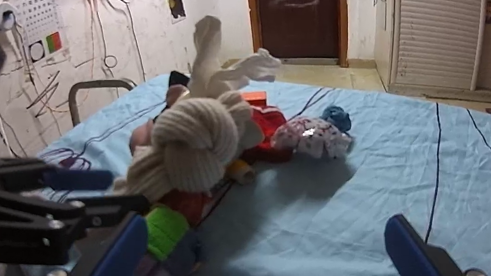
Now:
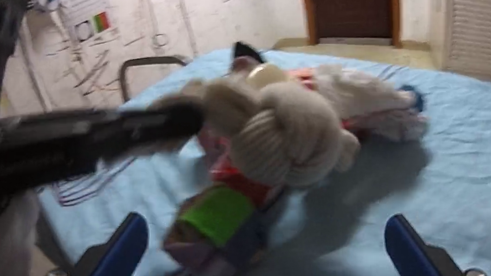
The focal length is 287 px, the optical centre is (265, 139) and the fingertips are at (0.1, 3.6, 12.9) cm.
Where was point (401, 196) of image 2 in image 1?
[323, 208]
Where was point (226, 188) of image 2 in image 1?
[166, 209]
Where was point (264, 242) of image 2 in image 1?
[198, 254]
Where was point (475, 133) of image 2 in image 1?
[402, 147]
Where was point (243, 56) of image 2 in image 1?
[177, 84]
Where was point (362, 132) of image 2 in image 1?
[285, 151]
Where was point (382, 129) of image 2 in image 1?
[305, 148]
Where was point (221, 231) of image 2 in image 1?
[163, 246]
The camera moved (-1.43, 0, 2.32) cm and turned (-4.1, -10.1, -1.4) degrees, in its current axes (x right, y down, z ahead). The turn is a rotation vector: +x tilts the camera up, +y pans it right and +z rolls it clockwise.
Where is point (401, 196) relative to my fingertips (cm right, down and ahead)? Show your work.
Match in image 1: (323, 208)
Lens distortion: too large to triangulate
Depth ≈ 17.8 cm
Right of the camera ≈ 9.3 cm
Down from the camera ≈ 3.9 cm
From the fingertips = (right, down, depth) - fingertips = (9.3, 3.9, 17.8) - (0.1, 3.6, 12.9) = (9.2, 0.3, 4.9) cm
Would closing now pinch that exact spot? no
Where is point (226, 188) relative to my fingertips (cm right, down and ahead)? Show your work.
Match in image 1: (166, 209)
Lens distortion: too large to triangulate
Depth ≈ 16.0 cm
Right of the camera = (x - centre x) × depth / focal length = (226 - 265) × 16.0 / 287 = -2.2 cm
Down from the camera = (y - centre y) × depth / focal length = (188 - 139) × 16.0 / 287 = 2.7 cm
From the fingertips = (right, down, depth) - fingertips = (-2.2, 2.7, 16.0) - (0.1, 3.6, 12.9) = (-2.3, -0.9, 3.1) cm
Would closing now pinch that exact spot? no
